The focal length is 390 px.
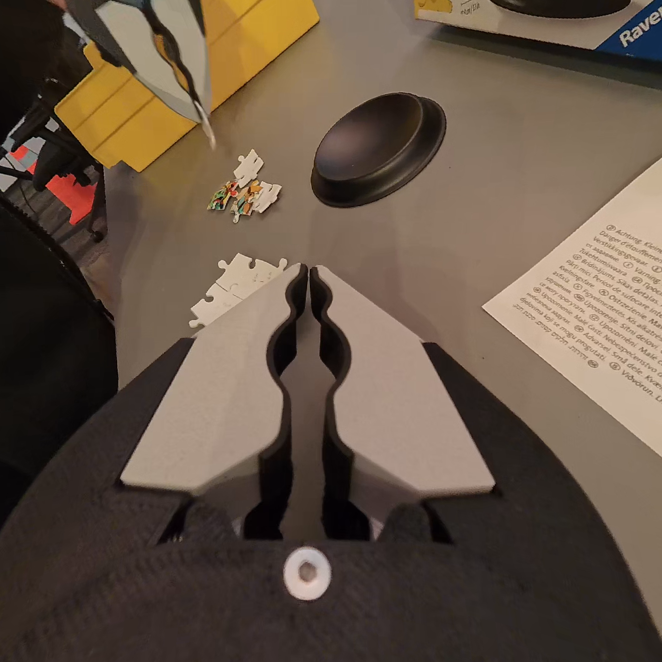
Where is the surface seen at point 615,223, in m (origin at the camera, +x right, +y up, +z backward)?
(0.108, 0.042, -0.154)

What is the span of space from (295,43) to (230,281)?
12.15 inches

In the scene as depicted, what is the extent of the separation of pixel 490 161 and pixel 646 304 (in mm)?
100

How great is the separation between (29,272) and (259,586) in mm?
294

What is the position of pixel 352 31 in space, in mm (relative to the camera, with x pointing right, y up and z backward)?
(17, 273, -336)

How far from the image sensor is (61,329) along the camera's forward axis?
255 millimetres

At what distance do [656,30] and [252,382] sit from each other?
20.5 centimetres

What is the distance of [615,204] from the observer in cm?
15.7

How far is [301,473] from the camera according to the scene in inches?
6.75

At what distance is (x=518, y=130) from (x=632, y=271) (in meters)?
0.097

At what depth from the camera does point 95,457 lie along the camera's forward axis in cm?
6.7

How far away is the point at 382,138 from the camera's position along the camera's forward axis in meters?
0.227

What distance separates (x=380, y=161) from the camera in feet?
0.717

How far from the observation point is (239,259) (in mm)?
248

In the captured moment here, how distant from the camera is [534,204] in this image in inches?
6.88

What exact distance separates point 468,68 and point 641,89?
99 mm

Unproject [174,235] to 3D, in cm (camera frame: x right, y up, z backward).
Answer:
(-13.8, 8.5, -32.6)

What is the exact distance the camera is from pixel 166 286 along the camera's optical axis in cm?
29.5
